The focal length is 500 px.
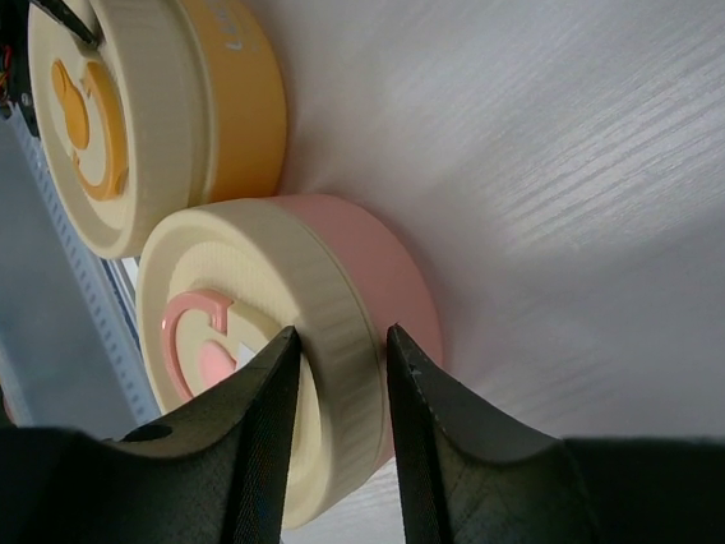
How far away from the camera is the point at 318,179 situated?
0.21 m

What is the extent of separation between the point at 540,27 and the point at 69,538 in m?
0.15

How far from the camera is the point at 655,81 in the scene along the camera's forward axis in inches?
4.87

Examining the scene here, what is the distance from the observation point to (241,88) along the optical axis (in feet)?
0.62

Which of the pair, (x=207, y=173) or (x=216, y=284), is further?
(x=207, y=173)

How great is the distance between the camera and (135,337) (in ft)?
1.22

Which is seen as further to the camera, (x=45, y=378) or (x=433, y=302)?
(x=45, y=378)

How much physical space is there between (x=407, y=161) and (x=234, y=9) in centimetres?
9.7

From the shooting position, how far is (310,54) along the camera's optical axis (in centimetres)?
19.6

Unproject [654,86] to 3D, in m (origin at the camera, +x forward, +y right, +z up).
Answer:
(0.124, 0.072, 0.046)

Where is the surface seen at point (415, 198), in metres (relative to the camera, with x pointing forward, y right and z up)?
(0.179, 0.019, 0.026)

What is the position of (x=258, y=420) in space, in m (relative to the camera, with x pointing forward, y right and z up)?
(0.085, -0.018, -0.025)

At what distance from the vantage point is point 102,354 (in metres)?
0.42

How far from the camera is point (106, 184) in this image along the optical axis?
194 millimetres

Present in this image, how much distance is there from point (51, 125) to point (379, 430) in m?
0.20

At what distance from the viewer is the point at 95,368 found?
43.9 centimetres

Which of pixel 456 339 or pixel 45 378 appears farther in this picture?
pixel 45 378

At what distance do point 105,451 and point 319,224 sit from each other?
0.13 metres

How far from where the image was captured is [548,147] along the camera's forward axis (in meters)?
0.14

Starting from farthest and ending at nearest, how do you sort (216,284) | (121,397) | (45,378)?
(45,378), (121,397), (216,284)

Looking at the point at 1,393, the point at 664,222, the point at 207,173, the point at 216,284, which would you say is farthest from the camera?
the point at 1,393

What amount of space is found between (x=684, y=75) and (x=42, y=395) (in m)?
0.67

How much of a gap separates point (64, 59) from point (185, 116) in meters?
0.07
